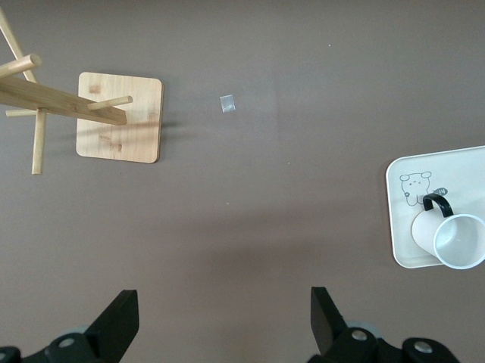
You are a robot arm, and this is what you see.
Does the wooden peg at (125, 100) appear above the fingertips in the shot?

Yes.

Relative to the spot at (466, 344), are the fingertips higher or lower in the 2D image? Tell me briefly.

In the 2D image, the fingertips appear higher than the spot at (466, 344).

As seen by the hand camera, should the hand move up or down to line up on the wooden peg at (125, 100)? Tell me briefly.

Should be up.

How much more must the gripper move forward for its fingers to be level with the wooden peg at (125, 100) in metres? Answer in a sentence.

I'd say 0.272 metres.

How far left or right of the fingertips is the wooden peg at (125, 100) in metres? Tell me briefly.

0.162 metres left.

